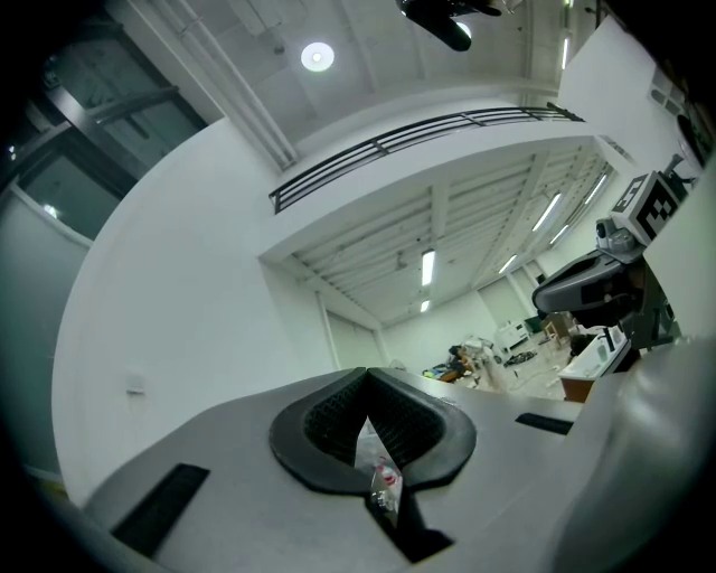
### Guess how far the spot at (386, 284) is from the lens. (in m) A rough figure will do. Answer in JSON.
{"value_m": 3.58}

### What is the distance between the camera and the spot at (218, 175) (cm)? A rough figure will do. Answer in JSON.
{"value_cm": 122}

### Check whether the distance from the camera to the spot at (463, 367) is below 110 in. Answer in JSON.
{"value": false}

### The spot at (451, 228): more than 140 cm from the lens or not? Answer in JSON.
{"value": true}

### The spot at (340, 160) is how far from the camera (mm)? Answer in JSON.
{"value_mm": 1942}

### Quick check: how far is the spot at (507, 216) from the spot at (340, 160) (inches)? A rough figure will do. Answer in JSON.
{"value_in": 128}

